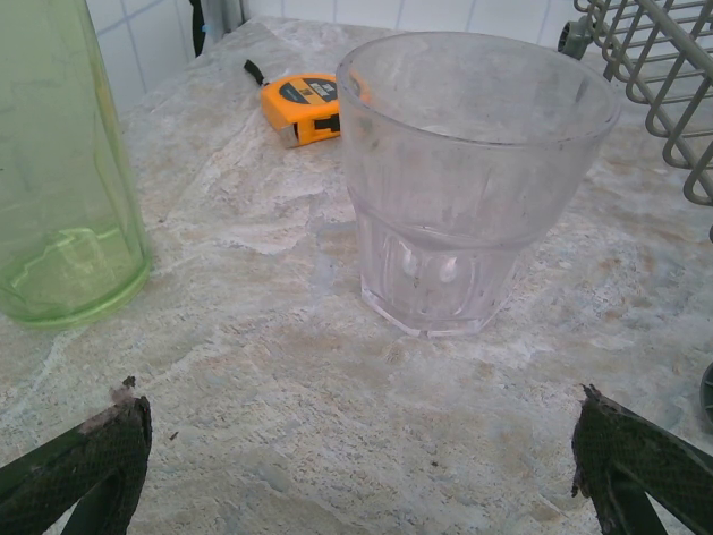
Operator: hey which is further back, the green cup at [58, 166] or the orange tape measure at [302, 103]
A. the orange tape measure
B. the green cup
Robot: A
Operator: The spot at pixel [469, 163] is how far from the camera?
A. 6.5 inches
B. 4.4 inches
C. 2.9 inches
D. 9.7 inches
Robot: B
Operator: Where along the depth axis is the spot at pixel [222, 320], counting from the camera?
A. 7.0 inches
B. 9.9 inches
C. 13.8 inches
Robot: A
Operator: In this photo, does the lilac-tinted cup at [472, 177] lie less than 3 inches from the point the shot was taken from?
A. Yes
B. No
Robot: B
